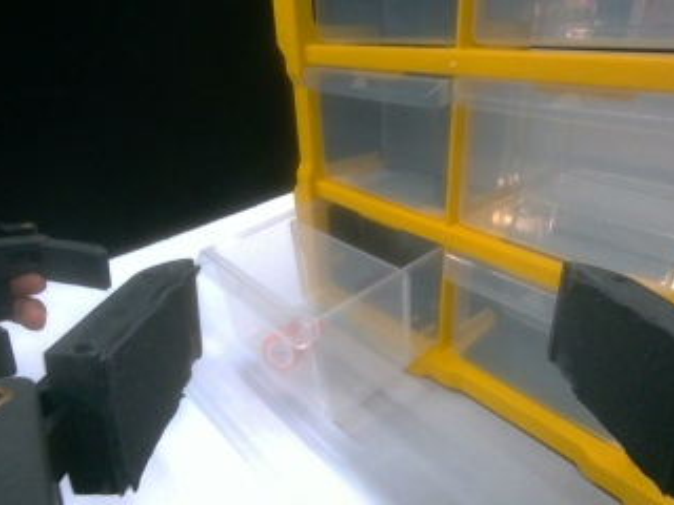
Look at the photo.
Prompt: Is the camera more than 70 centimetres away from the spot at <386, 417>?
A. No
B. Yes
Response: A

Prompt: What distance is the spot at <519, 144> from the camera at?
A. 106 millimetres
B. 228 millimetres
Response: B

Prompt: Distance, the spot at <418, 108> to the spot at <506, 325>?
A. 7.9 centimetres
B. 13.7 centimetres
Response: B

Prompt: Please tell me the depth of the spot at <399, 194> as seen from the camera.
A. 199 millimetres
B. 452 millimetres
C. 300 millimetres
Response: C

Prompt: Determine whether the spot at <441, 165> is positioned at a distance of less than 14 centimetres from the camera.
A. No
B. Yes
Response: A

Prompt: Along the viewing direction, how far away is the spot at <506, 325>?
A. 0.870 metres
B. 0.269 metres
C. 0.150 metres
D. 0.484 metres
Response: B

